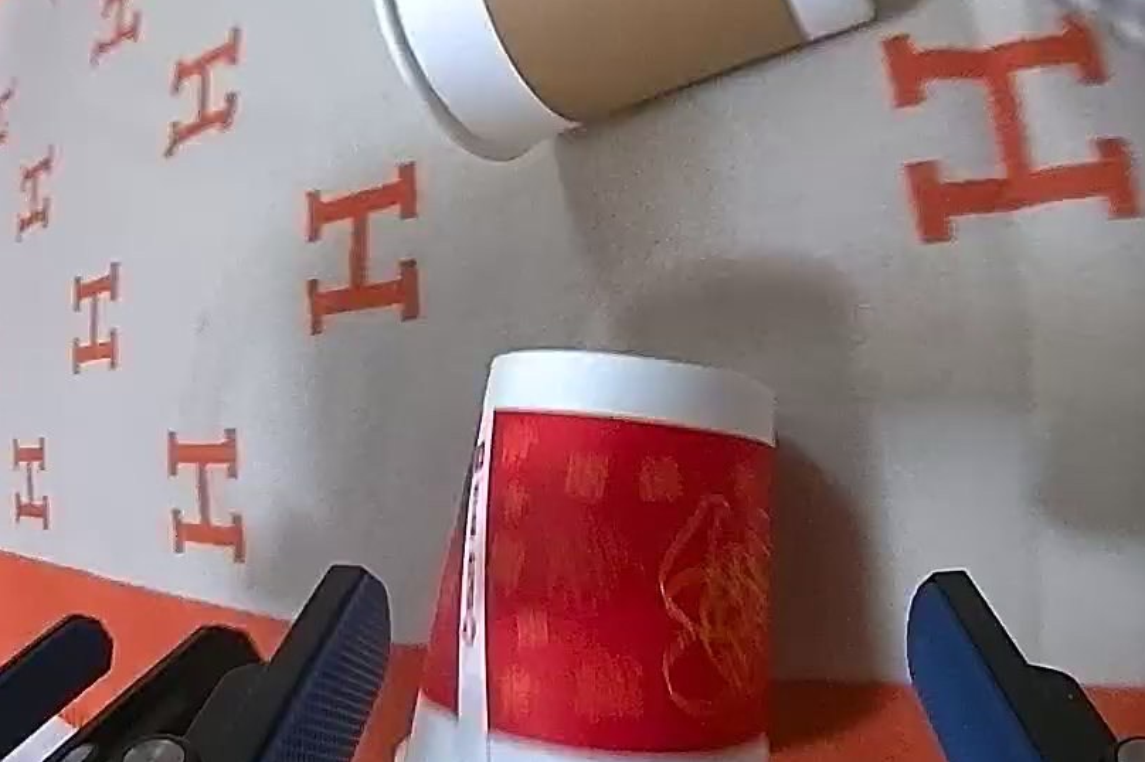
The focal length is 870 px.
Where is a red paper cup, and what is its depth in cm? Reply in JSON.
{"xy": [590, 717], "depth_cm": 12.7}
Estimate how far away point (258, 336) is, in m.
0.264
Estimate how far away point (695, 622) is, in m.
0.134
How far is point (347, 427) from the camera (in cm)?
24.1
